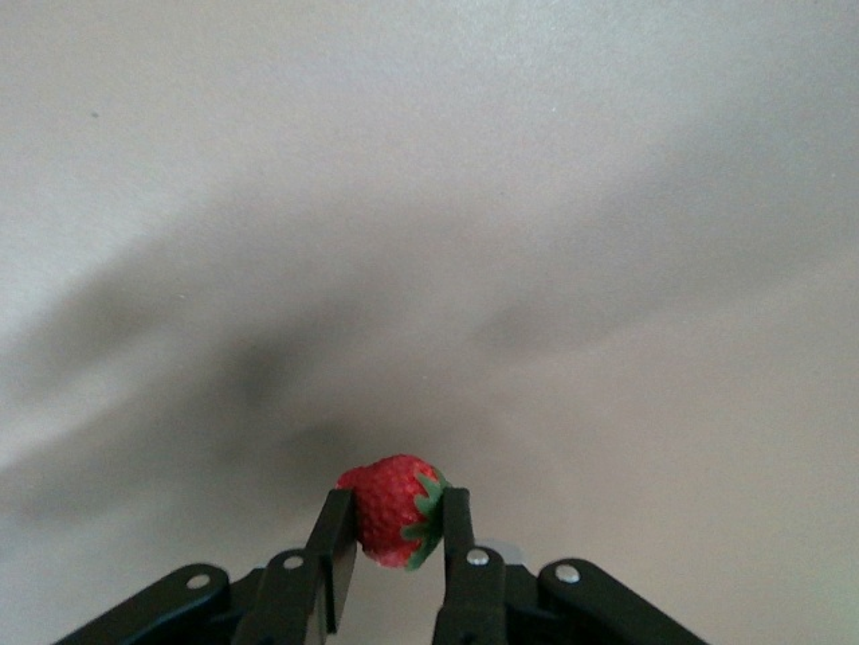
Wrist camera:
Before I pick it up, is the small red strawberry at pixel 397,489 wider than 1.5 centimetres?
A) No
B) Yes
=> B
